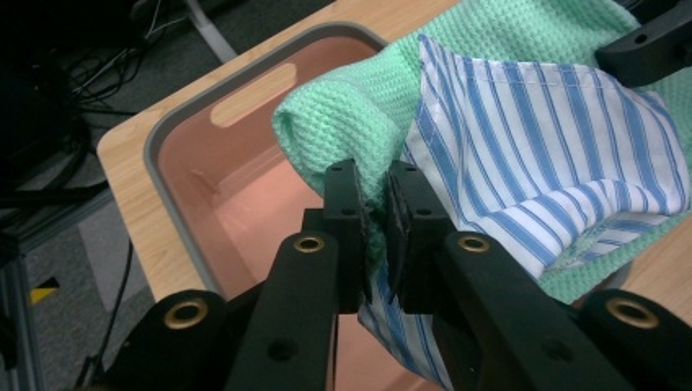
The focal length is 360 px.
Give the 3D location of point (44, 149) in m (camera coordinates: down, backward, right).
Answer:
(-0.166, -1.242, -1.066)

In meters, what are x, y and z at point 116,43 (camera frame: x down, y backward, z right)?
(-0.662, -1.519, -0.993)

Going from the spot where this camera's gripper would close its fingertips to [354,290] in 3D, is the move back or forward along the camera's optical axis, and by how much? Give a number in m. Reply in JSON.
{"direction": "back", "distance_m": 0.027}

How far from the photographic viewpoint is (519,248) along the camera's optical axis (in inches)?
3.81

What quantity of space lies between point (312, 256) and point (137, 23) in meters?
2.020

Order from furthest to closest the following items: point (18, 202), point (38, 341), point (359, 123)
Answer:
point (18, 202), point (38, 341), point (359, 123)

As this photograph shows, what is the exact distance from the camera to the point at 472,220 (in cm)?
10.7

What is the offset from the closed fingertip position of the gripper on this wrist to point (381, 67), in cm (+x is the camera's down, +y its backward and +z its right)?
(-4.9, -1.7, 0.3)

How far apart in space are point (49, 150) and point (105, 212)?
35.2 cm

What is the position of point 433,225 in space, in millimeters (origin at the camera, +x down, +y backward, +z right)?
(7, -78, 19)

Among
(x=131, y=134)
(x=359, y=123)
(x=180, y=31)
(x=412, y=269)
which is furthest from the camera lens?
(x=180, y=31)

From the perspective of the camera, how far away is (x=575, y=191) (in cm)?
11.0

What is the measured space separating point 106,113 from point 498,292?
5.604 feet

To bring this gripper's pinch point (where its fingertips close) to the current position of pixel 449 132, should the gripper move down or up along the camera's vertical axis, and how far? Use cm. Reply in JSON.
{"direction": "up", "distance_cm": 2.2}

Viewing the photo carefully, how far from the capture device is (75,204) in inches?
46.45

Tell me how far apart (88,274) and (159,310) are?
4.178ft

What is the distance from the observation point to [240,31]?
155.0cm

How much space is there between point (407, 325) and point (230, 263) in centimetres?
18.9

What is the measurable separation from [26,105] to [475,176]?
151.3cm

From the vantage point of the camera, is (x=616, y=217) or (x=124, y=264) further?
(x=124, y=264)

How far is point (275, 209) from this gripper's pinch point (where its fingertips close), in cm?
21.2

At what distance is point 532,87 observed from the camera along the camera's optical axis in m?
0.115

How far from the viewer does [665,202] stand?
0.408ft

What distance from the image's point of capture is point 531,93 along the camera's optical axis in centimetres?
11.6

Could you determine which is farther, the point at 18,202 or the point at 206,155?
the point at 18,202

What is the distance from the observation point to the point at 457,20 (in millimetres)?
124

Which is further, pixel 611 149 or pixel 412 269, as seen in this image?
pixel 611 149
